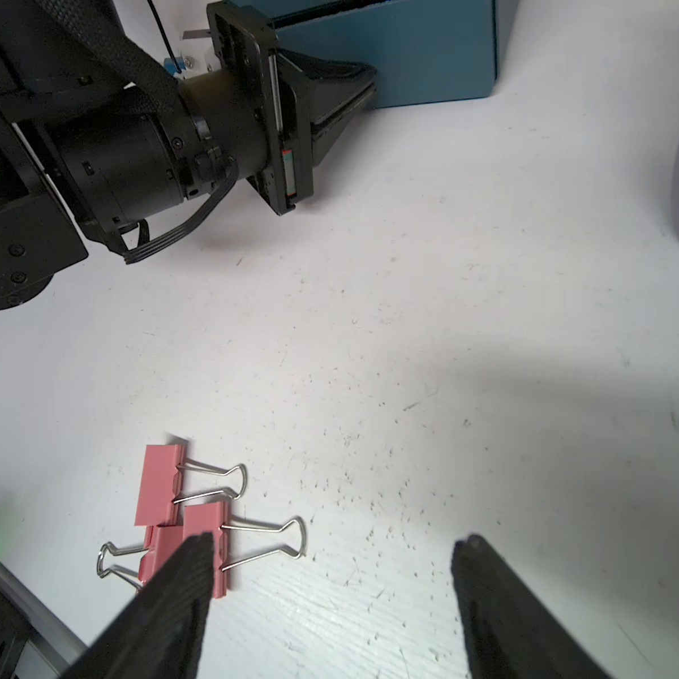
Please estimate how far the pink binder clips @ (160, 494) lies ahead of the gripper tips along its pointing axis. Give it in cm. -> 13cm
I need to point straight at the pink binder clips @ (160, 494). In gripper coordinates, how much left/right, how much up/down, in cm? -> Left 12cm and down 13cm
